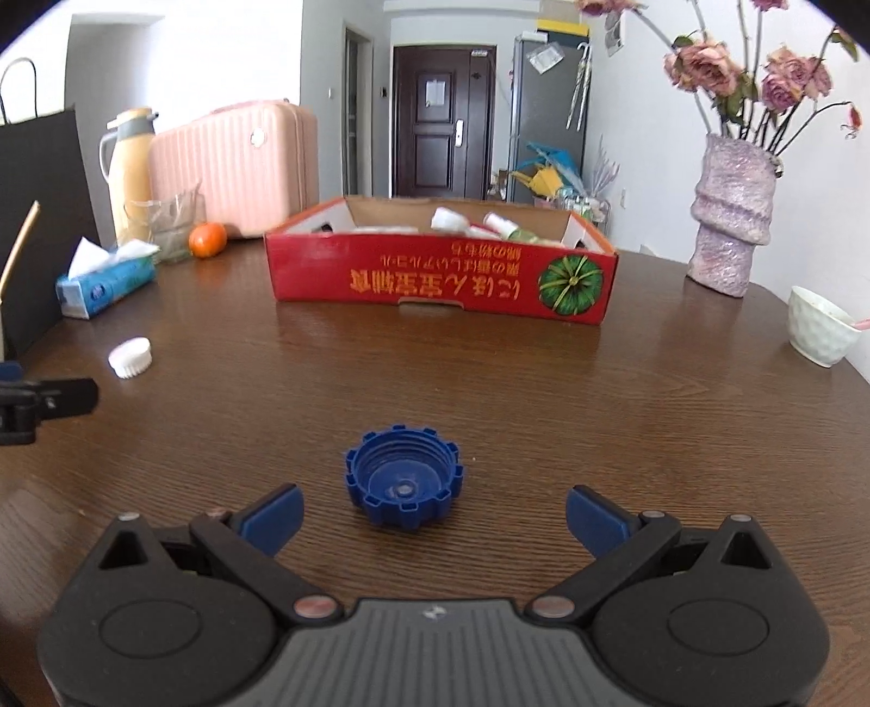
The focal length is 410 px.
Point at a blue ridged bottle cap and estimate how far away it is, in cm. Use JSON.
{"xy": [403, 477], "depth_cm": 19.4}
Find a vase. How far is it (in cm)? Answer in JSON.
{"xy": [732, 207], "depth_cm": 41.0}
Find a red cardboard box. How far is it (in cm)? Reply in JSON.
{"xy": [318, 259], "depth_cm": 34.7}
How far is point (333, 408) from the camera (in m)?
0.244
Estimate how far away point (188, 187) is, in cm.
53.0
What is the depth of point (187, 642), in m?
0.041
